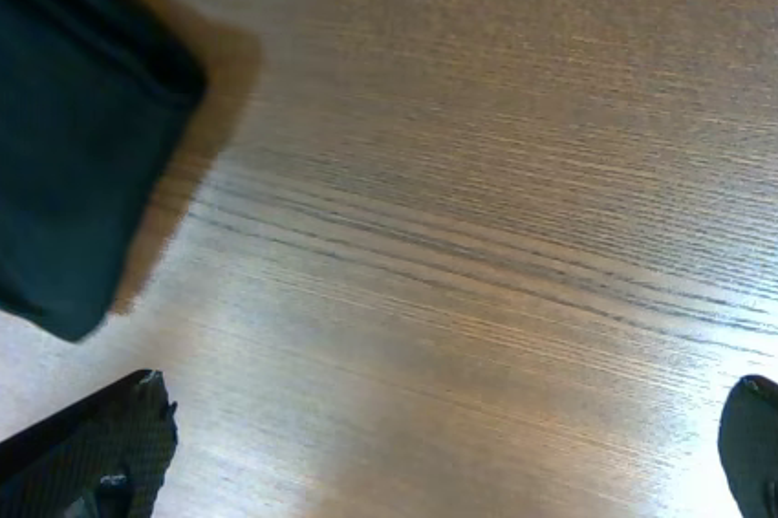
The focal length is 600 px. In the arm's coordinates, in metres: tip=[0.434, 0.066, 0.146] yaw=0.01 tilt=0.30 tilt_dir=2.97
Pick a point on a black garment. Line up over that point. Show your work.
Black garment: pixel (35, 85)
Going straight down, the gripper lands at: (564, 137)
Offset right in the image ≈ -0.274 m
Offset up in the image ≈ 0.004 m
Image right, in the arm's axes = (cos(yaw), sin(yaw)) = (cos(0.01), sin(0.01)) = (1.000, 0.010)
Image up, in the arm's axes = (-sin(yaw), cos(yaw)) = (-0.010, 1.000)
Move = offset right · image right + offset up · image up = -0.274 · (1.000, 0.010) + 0.004 · (-0.010, 1.000) = (-0.274, 0.001) m
New position = tip + move = (0.434, 0.066) + (-0.274, 0.001) = (0.160, 0.067) m
Length of the move = √((-0.274)² + 0.001²) = 0.274 m
Already lined up (within 0.02 m)? 0.274 ≥ 0.02, so no
